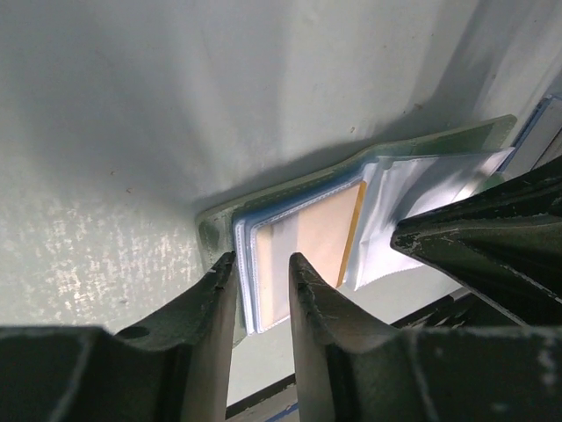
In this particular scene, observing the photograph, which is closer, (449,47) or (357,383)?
(357,383)

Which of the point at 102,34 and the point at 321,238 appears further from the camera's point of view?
the point at 321,238

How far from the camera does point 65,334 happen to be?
33 mm

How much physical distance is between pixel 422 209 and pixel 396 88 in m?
0.084

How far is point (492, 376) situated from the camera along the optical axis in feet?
0.106

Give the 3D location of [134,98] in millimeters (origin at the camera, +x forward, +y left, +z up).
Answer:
(97, 38, 29)

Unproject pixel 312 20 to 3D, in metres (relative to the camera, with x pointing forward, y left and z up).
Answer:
(0.111, -0.009, 0.056)

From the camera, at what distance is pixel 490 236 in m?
0.170

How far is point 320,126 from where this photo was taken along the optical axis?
142 millimetres

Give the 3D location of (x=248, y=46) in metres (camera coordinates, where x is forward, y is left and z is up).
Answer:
(0.105, 0.009, 0.046)

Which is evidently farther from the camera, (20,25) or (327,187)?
(327,187)

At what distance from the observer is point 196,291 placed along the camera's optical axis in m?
0.100

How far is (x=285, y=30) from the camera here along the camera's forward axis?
0.355ft

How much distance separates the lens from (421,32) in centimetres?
13.9

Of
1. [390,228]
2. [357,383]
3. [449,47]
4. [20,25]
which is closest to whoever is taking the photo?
[357,383]

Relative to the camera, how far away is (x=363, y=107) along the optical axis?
148mm

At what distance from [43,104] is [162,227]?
5.7cm

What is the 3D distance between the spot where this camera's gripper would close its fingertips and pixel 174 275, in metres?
0.037

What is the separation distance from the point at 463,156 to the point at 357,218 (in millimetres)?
71

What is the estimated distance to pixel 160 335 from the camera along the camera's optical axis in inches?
2.75

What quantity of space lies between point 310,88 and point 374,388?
0.103 m

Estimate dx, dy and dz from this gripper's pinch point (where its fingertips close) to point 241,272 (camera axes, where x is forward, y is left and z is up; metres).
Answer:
(0.011, 0.009, -0.007)

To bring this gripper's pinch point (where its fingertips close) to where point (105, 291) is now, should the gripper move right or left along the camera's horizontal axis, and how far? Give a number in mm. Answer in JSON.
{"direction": "left", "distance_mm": 57}

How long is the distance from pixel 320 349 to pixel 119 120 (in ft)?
0.253

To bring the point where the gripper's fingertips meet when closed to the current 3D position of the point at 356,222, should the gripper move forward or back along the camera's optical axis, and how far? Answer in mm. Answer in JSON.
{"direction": "forward", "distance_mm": 35}

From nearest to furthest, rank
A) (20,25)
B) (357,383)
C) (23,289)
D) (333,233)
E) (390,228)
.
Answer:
1. (357,383)
2. (20,25)
3. (23,289)
4. (333,233)
5. (390,228)

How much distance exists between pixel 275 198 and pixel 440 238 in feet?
0.292
